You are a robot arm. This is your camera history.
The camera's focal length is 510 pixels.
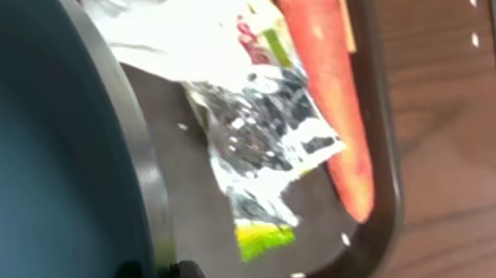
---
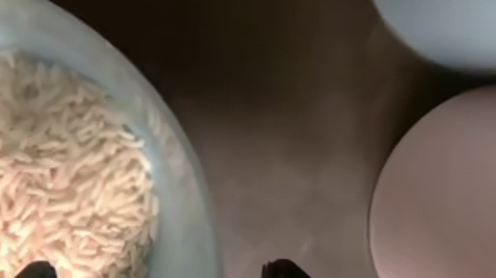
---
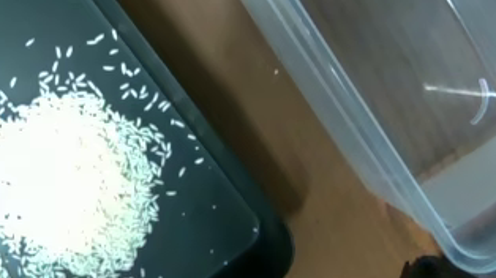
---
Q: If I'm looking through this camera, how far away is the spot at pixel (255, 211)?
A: Roughly 13.5 inches.
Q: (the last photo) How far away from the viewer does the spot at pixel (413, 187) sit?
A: Roughly 10.1 inches.
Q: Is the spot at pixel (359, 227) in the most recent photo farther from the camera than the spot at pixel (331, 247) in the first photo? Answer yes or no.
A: Yes.
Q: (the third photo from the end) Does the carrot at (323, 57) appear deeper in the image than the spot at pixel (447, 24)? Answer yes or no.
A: No.
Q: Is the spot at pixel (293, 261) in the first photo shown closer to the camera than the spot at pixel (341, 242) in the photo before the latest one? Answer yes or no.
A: No.
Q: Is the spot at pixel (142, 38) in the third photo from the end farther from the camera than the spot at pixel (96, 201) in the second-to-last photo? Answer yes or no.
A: Yes.
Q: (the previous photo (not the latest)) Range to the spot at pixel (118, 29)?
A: Roughly 5.2 inches.
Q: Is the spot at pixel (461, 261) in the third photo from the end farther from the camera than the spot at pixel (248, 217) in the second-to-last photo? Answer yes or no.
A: Yes.
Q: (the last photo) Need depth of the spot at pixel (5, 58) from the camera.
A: Roughly 11.5 inches.
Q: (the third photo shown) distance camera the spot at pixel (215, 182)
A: Roughly 13.2 inches.
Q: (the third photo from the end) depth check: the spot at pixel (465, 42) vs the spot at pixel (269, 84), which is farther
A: The spot at pixel (465, 42).
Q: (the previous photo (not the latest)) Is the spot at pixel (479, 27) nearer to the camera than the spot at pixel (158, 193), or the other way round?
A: The spot at pixel (479, 27).
